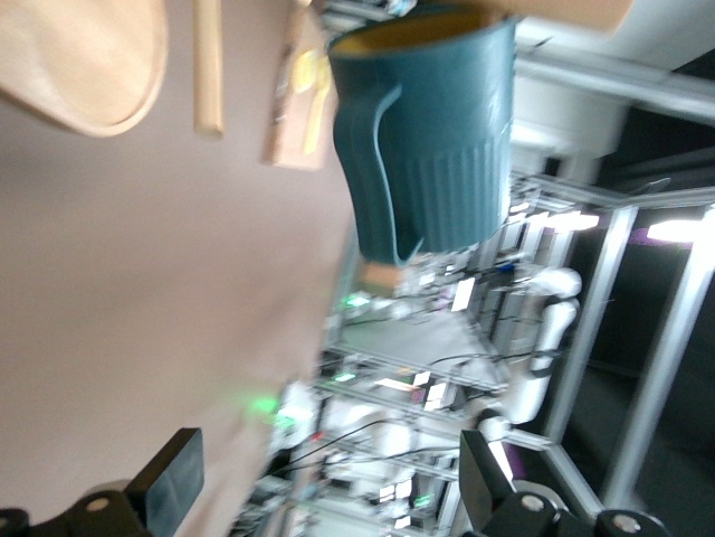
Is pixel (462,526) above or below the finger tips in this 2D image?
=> below
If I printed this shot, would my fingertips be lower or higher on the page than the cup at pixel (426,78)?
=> lower
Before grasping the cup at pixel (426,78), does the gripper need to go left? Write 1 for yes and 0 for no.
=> 0
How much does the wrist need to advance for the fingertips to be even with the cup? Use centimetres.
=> 0.7 centimeters
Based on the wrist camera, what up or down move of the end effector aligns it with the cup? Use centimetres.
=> up: 13.4 centimeters
